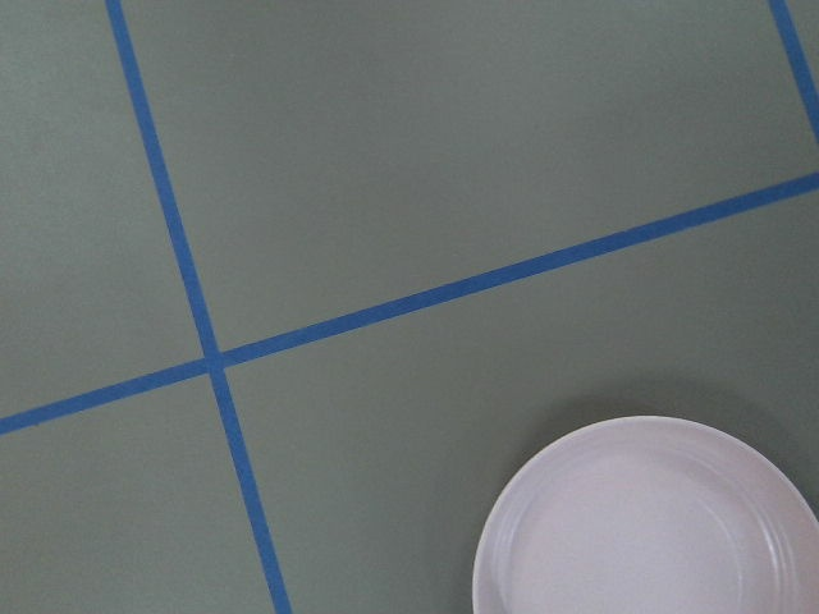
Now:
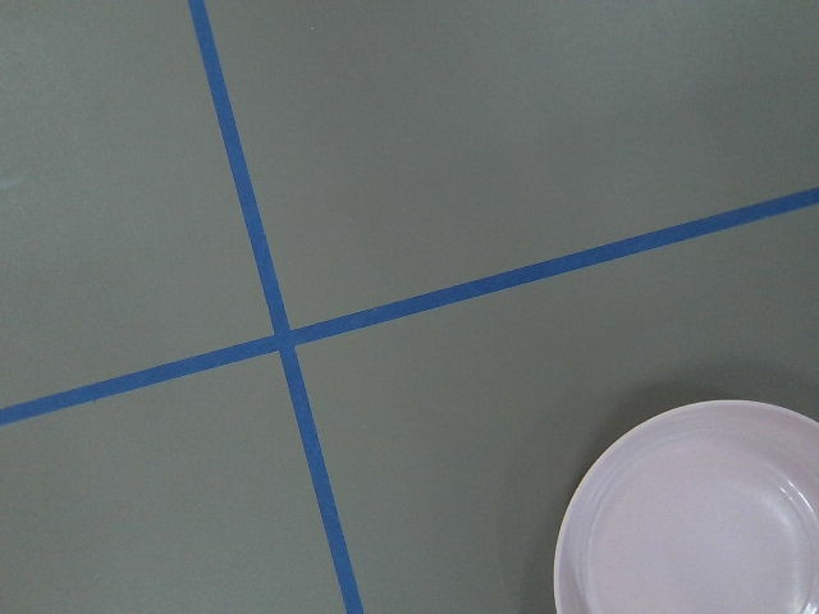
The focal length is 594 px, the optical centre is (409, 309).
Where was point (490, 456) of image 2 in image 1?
[415, 471]
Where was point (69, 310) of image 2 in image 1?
[8, 338]
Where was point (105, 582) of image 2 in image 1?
[49, 599]
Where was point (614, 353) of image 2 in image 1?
[534, 368]
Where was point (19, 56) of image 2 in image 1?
out of view
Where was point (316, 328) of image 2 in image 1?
[244, 350]
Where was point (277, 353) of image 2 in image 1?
[207, 376]
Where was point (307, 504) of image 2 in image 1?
[239, 522]
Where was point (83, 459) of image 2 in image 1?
[25, 482]
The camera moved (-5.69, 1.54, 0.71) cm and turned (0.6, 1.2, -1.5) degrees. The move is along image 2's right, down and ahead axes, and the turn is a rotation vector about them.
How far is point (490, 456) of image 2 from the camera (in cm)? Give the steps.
Same point in image 1: (415, 471)
Lens distortion: small
Corrected for the turn = (415, 471) rotated by (-0.6, -1.2, 1.5) degrees = (398, 478)
Shift in x = 398 - 490 = -92 px
Pixels from centre = 398 - 409 = -11 px
Depth = (focal length * move right - pixels from centre * move ahead) / shift = (594 * (-5.69) - (-11) * 0.71) / (-92) = (-3379.86 - (-7.81)) / (-92) = -3372.05 / (-92) = 36.7 cm
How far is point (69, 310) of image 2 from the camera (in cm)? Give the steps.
Same point in image 1: (8, 338)
Lens distortion: small
Corrected for the turn = (8, 338) rotated by (-0.6, -1.2, 1.5) degrees = (-11, 334)
Shift in x = -11 - 69 = -80 px
Pixels from centre = -11 - 409 = -420 px
Depth = (focal length * move right - pixels from centre * move ahead) / shift = (594 * (-5.69) - (-420) * 0.71) / (-80) = (-3379.86 - (-298.2)) / (-80) = -3081.66 / (-80) = 38.5 cm
